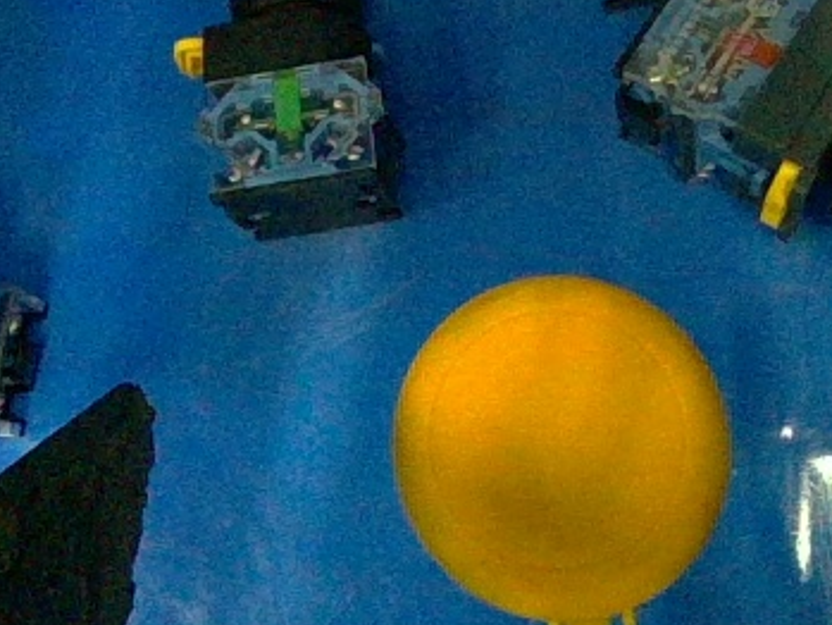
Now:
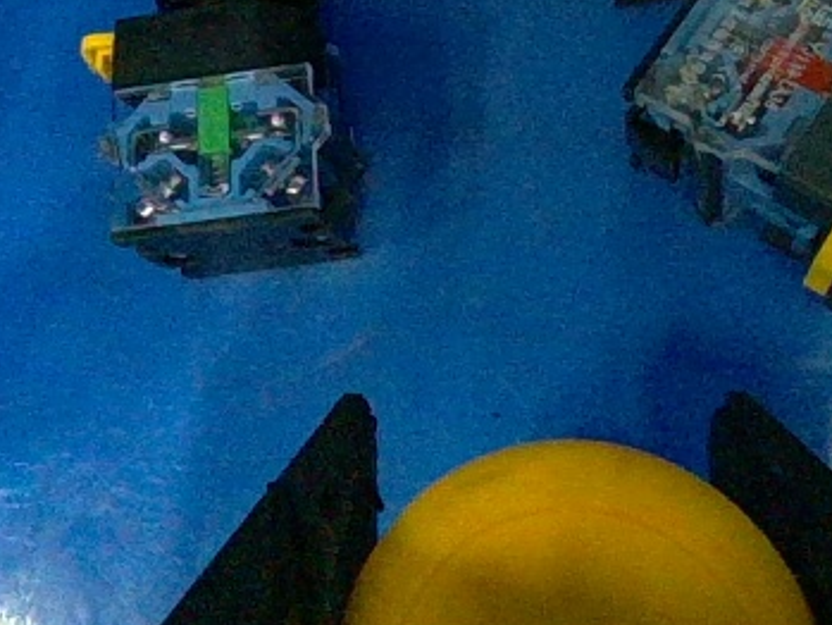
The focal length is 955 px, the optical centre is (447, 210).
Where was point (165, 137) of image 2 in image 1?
[248, 118]
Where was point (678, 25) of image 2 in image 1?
[654, 19]
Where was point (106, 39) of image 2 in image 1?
[195, 43]
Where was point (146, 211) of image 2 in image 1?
[235, 177]
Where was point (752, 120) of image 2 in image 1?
[714, 90]
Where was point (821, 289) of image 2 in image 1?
[774, 223]
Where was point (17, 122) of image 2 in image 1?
[105, 119]
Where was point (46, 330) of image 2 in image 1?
[140, 286]
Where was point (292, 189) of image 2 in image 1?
[353, 156]
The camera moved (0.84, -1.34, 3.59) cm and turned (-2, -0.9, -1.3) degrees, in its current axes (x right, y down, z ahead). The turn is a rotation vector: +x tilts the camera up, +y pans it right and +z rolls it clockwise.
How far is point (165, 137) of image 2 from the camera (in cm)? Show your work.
Same point in image 1: (248, 118)
Lens distortion: small
Corrected for the turn = (248, 118) rotated by (2, 0.9, 1.3) degrees = (265, 80)
Disparity in x = 265 - 165 = 100 px
Pixels from centre = 265 - 447 = -182 px
Depth = (focal length × move right - pixels from centre × move ahead) / disparity = (955 × 0.84 - (-182) × 3.59) / 100 = (802.2 - (-653.38)) / 100 = 1455.58 / 100 = 14.6 cm
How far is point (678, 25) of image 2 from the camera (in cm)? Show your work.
Same point in image 1: (654, 19)
Lens distortion: small
Corrected for the turn = (654, 19) rotated by (2, 0.9, 1.3) degrees = (676, -12)
Disparity in y = -12 - 25 = -37 px
Pixels from centre = -12 - 210 = -222 px
Depth = (focal length × move down - pixels from centre × move ahead) / disparity = (955 × (-1.34) - (-222) × 3.59) / (-37) = (-1279.7 - (-796.98)) / (-37) = -482.72 / (-37) = 13.0 cm
